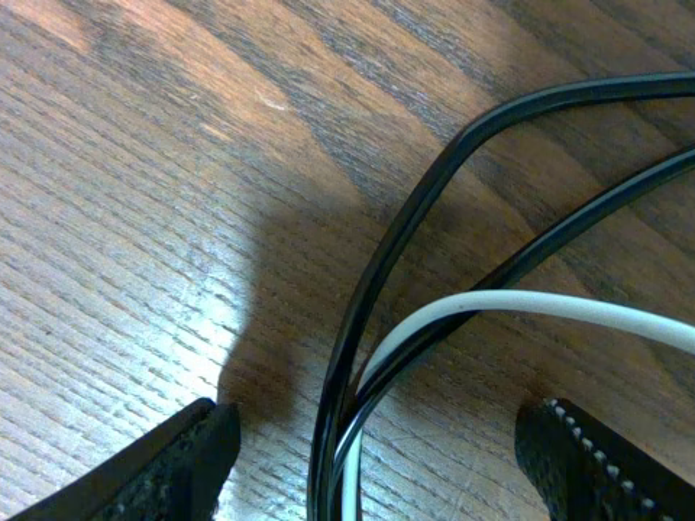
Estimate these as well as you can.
1. How far is the surface at x=543, y=363 located from the surface at x=401, y=152? Answer in a sentence.
The surface at x=543, y=363 and the surface at x=401, y=152 are 5.1cm apart.
2. please estimate depth for the surface at x=401, y=152
Answer in a sentence.
By my estimate, the surface at x=401, y=152 is 9.0cm from the camera.
3. Any idea how far the surface at x=361, y=349 is from the surface at x=18, y=365? Answer in a sentence.
As the crow flies, the surface at x=361, y=349 to the surface at x=18, y=365 is 7.4cm.
4. What's the distance from my viewpoint to the surface at x=5, y=246? Answer in a sentence.
The camera sees the surface at x=5, y=246 at a depth of 10.2cm.
5. what is distance between the surface at x=381, y=232 and the surface at x=443, y=187
Answer in a sentence.
In the real scene, the surface at x=381, y=232 and the surface at x=443, y=187 are separated by 1.5cm, point to point.
6. what depth is the surface at x=443, y=187 at
Answer in a sentence.
By my estimate, the surface at x=443, y=187 is 8.8cm from the camera.
